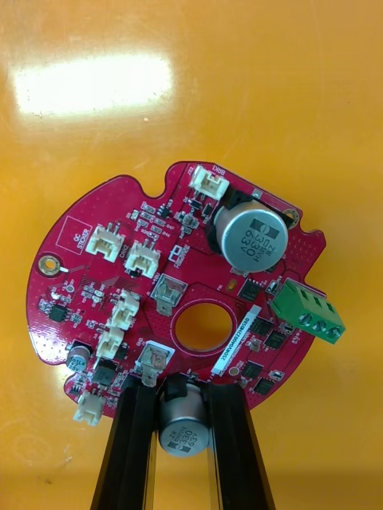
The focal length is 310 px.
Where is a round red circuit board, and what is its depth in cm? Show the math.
Position in the image: (88, 291)
Endpoints: (27, 296), (303, 279)
Size in the image = √((303 − 27)² + (296 − 279)²) = 277 px
True size ≈ 8.9 cm
Depth = focal length × true size / size in the image = 310 × 8.9 / 277 = 10.0 cm
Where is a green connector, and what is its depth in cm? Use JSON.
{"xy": [286, 307], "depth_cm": 9.6}
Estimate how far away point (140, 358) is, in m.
0.108
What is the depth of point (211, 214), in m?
0.092
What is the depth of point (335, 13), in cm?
9.7
